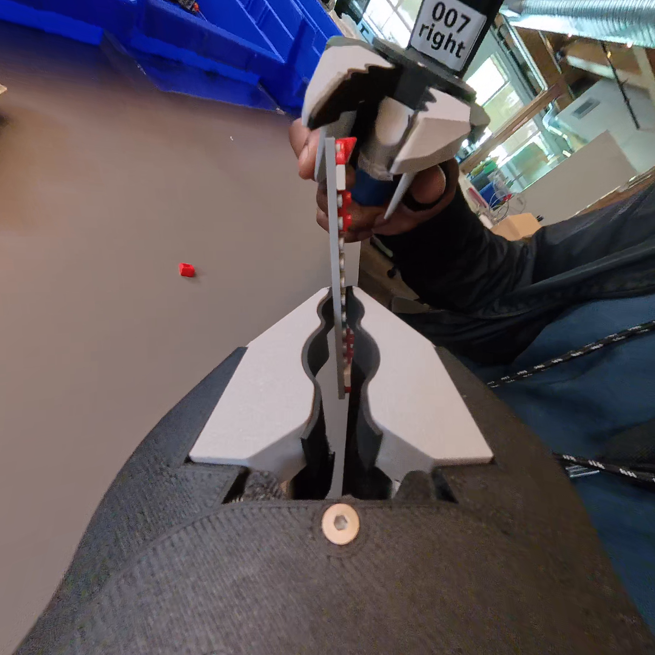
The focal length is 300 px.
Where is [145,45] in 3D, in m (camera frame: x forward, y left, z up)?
(0.284, 0.168, 0.264)

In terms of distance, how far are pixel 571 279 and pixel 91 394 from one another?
1.159 ft

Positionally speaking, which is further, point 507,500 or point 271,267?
point 271,267

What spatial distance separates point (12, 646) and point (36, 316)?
12.0 cm

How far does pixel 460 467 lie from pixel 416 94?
0.676 ft

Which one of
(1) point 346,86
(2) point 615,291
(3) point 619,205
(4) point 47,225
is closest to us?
(1) point 346,86

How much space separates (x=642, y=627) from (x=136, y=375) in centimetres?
18.7

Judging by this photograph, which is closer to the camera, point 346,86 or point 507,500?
point 507,500

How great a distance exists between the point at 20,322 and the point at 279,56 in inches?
17.40

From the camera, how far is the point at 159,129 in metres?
0.26

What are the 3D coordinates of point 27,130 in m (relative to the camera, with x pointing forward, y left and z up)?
(0.187, 0.178, 0.119)

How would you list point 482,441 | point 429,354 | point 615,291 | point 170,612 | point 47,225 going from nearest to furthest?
point 170,612
point 482,441
point 429,354
point 47,225
point 615,291

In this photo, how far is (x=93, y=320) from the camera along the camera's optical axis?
161 millimetres

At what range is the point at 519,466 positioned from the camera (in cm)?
6.2

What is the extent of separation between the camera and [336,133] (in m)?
0.15

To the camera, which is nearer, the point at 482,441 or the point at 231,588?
the point at 231,588

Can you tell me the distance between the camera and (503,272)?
1.036ft

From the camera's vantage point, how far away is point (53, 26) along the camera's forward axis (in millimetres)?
227

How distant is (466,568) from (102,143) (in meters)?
0.30

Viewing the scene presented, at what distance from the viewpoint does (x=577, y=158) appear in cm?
419.5

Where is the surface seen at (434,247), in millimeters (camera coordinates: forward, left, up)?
(296, -108, 80)

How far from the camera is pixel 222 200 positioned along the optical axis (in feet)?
0.89

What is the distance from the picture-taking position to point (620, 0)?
2.72 meters
